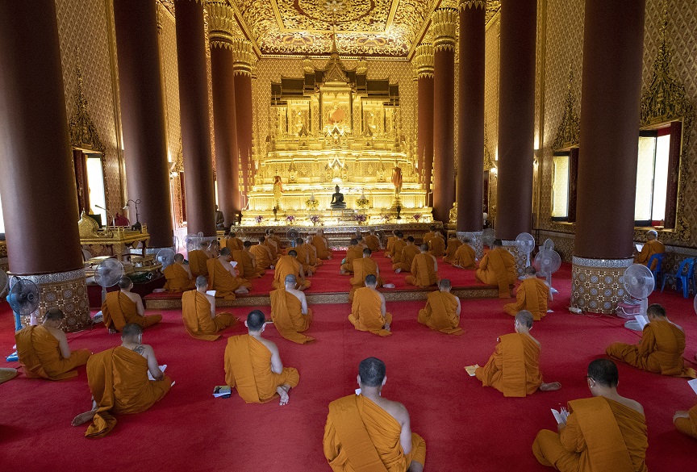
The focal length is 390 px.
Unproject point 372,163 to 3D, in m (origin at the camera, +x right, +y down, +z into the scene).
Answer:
(1.12, -3.42, 18.36)

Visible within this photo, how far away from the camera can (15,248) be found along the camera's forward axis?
223 inches

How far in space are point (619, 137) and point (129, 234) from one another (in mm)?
9238

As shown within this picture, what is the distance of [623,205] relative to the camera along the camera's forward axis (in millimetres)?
6234

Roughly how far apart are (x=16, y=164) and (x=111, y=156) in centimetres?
678

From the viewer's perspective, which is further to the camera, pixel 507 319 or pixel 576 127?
pixel 576 127

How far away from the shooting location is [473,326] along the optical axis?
602 centimetres

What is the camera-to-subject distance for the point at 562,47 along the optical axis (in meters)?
11.7

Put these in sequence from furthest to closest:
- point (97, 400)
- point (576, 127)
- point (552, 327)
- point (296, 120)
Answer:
point (296, 120) → point (576, 127) → point (552, 327) → point (97, 400)

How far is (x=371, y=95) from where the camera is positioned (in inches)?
763

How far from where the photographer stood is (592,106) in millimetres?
6297

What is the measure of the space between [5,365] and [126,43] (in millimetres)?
7480

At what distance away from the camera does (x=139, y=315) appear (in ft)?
19.7

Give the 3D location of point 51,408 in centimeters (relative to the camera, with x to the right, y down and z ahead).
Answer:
(-288, 167, 378)

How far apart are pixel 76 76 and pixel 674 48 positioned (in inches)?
547

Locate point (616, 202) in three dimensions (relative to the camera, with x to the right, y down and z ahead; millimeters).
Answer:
(4286, -541, 6234)

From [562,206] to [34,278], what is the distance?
13243mm

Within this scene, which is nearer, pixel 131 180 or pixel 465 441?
pixel 465 441

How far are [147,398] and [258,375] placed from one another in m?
1.05

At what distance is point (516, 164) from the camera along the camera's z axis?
30.4ft

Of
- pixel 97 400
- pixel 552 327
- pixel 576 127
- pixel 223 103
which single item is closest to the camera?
pixel 97 400

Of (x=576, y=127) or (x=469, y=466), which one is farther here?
(x=576, y=127)

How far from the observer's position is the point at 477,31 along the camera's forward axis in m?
11.2
